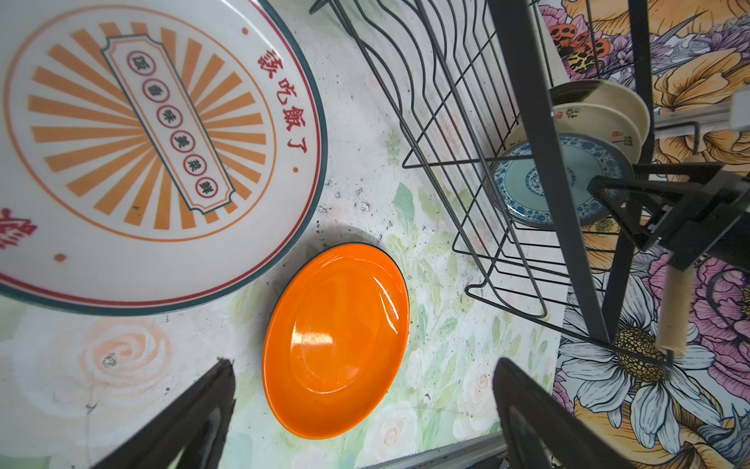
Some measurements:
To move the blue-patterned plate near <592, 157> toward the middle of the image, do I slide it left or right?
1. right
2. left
2
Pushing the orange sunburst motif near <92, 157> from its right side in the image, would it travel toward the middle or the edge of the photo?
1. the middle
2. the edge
2
